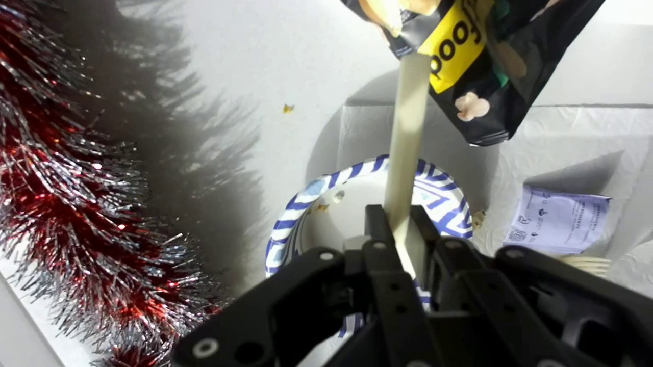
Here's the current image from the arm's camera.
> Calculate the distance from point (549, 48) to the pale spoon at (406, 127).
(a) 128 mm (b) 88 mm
a
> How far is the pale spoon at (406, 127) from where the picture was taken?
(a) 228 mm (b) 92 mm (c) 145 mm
c
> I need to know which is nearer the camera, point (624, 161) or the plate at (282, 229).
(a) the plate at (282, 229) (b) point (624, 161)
a
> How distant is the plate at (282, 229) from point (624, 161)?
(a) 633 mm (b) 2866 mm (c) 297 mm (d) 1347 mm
c
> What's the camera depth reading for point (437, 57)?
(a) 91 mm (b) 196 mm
b
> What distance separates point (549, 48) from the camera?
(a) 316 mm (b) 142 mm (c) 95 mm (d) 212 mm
d
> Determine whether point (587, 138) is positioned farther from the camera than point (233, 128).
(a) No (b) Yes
b
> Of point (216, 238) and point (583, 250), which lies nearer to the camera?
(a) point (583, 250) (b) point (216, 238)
b
